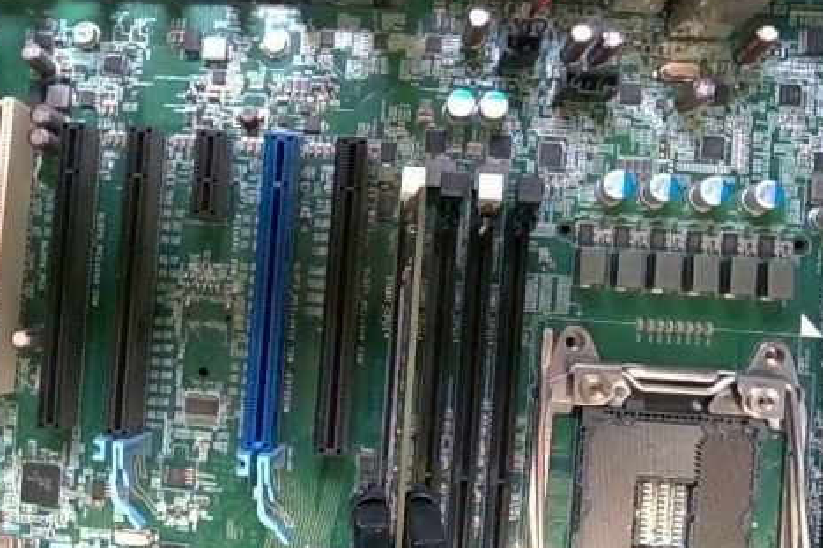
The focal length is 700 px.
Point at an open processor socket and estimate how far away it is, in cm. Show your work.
Position in the image: (665, 490)
Opposite edges: (529, 476), (807, 496)
Span in pixels = sqrt((807 - 529)**2 + (496 - 476)**2) = 279 px
Real span ~ 7.7 cm
Distance = focal length * real span / span in pixels = 700 * 7.7 / 279 = 19.3 cm
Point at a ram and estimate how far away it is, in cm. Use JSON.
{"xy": [404, 332], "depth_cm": 20.2}
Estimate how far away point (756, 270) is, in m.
0.19
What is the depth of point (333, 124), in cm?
20.6
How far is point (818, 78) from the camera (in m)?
0.20
